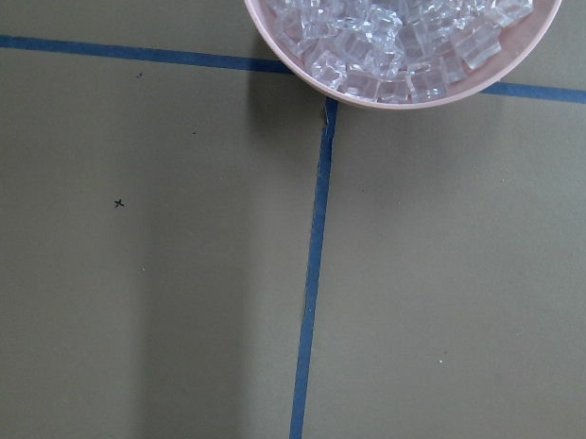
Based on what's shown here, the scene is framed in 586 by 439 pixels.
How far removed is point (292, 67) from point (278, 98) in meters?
0.087

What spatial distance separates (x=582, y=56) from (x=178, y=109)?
0.334 meters

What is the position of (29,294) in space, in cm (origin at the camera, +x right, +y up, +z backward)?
(-22.3, -6.3, -37.2)

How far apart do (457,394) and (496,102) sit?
0.244 m

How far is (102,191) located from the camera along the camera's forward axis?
0.366 m

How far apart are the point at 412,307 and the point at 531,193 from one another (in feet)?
0.445

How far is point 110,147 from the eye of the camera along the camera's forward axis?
365 mm

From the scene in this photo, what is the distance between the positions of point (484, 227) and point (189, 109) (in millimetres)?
262

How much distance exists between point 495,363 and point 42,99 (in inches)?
17.24

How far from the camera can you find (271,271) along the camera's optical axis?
1.198 feet

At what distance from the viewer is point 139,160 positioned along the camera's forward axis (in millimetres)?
365

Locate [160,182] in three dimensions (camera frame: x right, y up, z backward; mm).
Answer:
(-111, 31, -365)

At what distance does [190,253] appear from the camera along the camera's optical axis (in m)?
0.367

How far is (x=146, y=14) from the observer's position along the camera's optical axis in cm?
36.0

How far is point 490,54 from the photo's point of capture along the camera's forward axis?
0.294 m

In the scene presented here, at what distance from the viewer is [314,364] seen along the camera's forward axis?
36.8cm

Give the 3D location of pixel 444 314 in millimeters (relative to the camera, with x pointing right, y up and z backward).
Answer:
(126, -79, -363)

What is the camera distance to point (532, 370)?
1.190 ft
